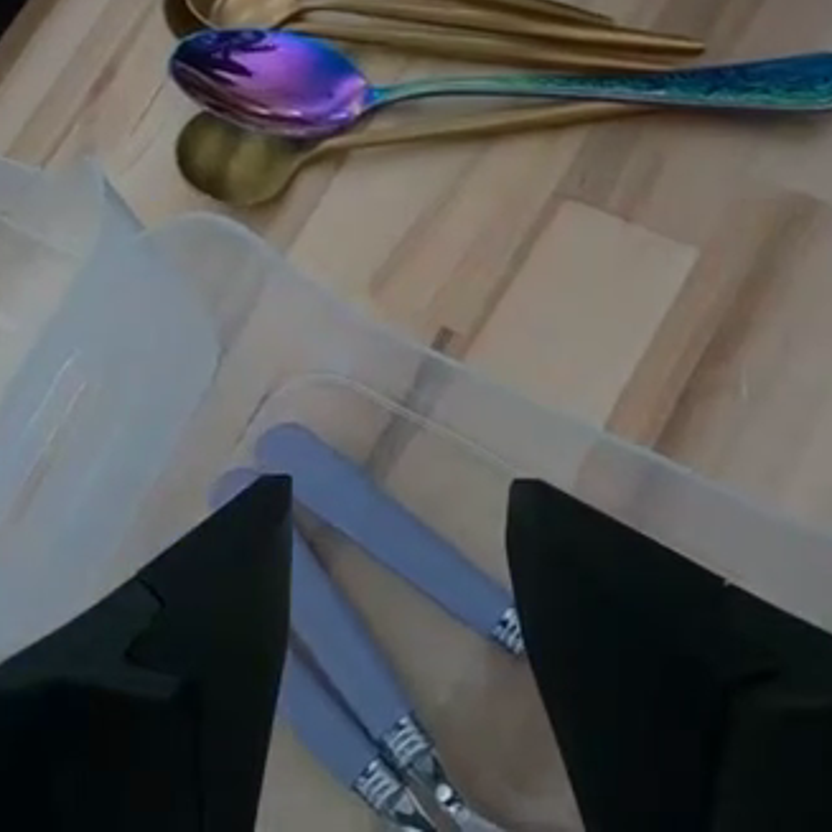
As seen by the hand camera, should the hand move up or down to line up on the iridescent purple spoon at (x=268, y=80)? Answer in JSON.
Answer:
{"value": "up"}
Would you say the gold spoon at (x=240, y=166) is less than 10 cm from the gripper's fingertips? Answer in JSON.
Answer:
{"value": false}
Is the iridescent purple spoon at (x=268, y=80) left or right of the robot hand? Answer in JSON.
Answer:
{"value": "left"}
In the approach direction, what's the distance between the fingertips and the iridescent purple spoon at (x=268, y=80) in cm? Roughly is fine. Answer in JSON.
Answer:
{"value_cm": 19}
